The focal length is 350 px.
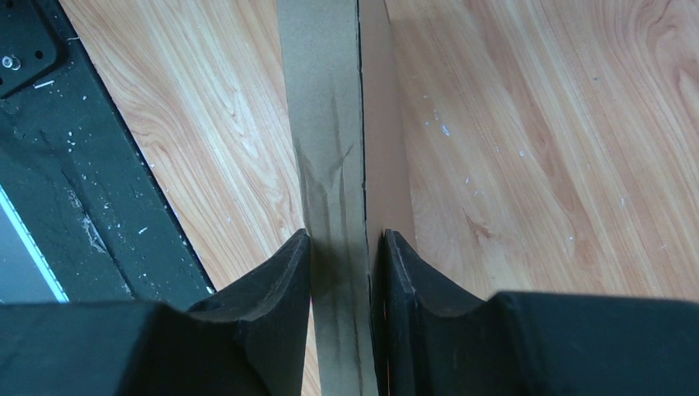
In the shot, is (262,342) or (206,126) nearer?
(262,342)

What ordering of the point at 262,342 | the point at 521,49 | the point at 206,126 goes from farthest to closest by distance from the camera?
the point at 206,126 > the point at 521,49 > the point at 262,342

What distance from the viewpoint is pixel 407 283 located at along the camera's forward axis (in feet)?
0.293

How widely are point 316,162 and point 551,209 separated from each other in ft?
0.645

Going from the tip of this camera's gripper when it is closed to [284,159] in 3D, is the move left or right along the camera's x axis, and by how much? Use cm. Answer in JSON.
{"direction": "left", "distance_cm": 3.9}

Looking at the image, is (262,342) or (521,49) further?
(521,49)

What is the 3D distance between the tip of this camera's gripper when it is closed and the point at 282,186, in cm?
12.4

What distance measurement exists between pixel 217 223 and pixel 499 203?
0.210 m

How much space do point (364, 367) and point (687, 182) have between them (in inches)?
9.92

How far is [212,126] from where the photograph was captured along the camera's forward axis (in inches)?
10.35

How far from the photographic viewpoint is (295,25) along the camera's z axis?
114 mm

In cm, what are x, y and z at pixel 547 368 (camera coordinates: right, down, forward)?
(1.8, 1.6, 3.2)

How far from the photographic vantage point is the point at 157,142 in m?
0.269

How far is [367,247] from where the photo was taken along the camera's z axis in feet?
0.400

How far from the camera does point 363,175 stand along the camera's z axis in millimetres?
119

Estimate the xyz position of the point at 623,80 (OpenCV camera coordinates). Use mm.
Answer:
(180, -75, 226)

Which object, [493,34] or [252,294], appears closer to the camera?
[252,294]

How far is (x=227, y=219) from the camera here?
27.2 centimetres

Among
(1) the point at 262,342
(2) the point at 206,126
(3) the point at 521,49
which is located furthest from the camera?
(2) the point at 206,126

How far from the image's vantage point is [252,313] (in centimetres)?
6.8

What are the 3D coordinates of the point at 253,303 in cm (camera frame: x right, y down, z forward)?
(-2.0, 2.3, 7.5)

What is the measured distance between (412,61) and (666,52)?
15.8 cm

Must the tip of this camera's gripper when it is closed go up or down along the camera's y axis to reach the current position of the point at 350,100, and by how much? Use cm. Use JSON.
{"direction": "up", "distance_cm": 4.9}

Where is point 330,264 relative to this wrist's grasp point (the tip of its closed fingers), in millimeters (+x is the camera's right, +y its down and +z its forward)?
(0, 6, -23)

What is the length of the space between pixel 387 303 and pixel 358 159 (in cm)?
5.2

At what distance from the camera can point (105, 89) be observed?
0.269 metres

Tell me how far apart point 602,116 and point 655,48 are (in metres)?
0.050
